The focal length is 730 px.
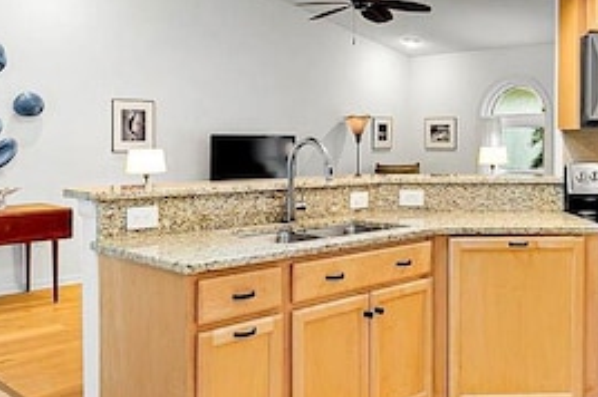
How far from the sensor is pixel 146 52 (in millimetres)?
7219

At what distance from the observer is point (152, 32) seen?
7.23 m

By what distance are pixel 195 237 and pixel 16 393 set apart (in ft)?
5.51

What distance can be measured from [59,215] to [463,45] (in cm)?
604

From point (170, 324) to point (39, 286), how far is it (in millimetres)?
4707

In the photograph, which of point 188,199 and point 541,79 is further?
point 541,79

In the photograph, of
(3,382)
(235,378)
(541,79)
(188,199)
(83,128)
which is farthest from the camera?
(541,79)

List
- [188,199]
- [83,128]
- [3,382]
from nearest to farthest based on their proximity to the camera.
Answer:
[188,199] < [3,382] < [83,128]

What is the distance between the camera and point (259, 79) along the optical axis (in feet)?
27.3

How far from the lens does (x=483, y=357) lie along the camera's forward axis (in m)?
3.22

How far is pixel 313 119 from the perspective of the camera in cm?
916

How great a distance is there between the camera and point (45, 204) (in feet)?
21.9

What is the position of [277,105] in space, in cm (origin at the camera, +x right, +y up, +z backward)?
(-22, 110, -860)

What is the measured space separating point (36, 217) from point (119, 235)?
11.3ft

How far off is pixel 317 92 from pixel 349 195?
5747 mm

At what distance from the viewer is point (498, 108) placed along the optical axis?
9958 mm

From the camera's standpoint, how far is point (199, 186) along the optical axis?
10.5 feet

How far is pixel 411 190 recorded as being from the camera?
147 inches

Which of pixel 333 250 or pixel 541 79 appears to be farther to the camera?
pixel 541 79

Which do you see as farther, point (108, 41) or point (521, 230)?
point (108, 41)

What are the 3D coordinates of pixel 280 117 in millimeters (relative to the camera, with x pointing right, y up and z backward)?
(-196, 969, -8649)

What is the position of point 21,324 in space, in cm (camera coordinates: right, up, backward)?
(-191, -86, -546)

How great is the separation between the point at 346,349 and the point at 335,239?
0.42 m
